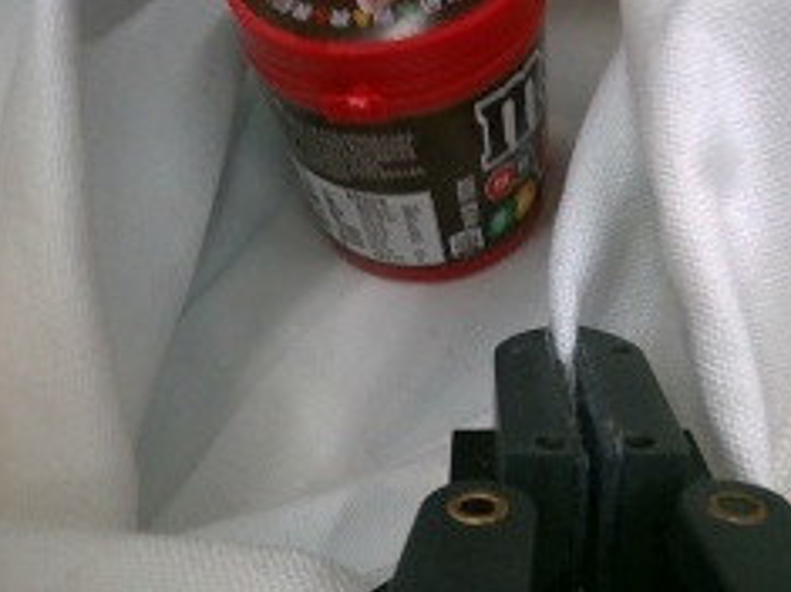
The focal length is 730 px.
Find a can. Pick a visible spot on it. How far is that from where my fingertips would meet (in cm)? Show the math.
Where the fingertips would meet: at (547, 398), depth ~ 11.4 cm
Can: at (392, 31), depth ~ 12.9 cm
Forward = object depth - fingertip depth = 12.9 - 11.4 = 1.5 cm
Right of the fingertips ~ -2.6 cm
Down from the fingertips ~ -6.4 cm
Distance = sqrt(forward**2 + right**2 + down**2) = sqrt(1.5**2 + (-2.6)**2 + (-6.4)**2) = 7.1 cm
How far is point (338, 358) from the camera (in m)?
0.181
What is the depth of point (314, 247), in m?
0.198
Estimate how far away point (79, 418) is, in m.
0.136
